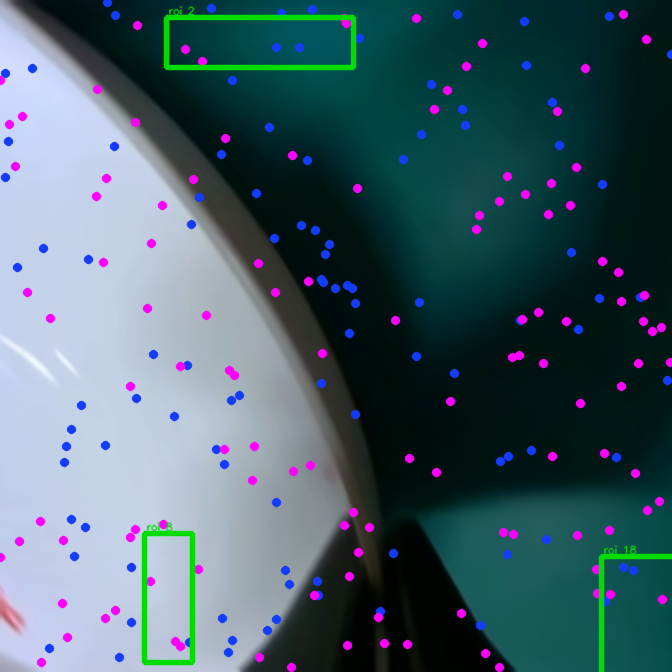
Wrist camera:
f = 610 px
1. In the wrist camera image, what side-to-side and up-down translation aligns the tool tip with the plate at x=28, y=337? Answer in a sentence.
I'd say 64 millimetres to the left and 24 millimetres up.
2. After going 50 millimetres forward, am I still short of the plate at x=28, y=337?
No.
